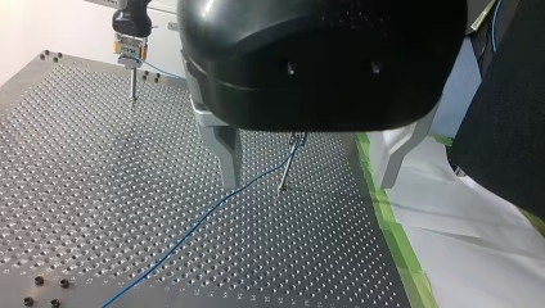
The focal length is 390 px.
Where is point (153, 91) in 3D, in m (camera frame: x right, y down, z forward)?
(-0.302, -0.182, 0.958)

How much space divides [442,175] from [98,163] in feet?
2.665

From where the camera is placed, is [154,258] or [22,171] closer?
[154,258]

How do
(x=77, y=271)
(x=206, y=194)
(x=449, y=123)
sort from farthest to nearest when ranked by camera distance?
(x=449, y=123) > (x=206, y=194) > (x=77, y=271)

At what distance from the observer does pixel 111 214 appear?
611 mm

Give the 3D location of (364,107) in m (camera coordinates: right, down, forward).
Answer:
(0.021, -0.014, 0.094)

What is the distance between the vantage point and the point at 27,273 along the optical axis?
0.499m

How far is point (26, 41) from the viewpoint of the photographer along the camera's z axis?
1344mm

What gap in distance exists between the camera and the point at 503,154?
0.987 m

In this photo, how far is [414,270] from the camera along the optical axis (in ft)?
2.246

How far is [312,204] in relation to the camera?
0.758 m

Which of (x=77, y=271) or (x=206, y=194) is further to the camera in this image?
(x=206, y=194)

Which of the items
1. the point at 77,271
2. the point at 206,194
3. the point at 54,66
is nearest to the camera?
the point at 77,271

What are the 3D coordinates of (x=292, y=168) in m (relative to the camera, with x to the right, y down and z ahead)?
(0.033, 0.006, 0.841)

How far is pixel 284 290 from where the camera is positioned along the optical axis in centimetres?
57.9

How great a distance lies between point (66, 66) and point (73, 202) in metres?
0.491

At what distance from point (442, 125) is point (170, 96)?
33.98 inches

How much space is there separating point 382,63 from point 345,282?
581 mm

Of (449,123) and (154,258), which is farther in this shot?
(449,123)

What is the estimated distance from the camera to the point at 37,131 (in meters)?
0.729

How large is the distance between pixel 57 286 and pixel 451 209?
77.3cm

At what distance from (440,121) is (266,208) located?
2.707 ft

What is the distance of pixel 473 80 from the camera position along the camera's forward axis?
53.76 inches
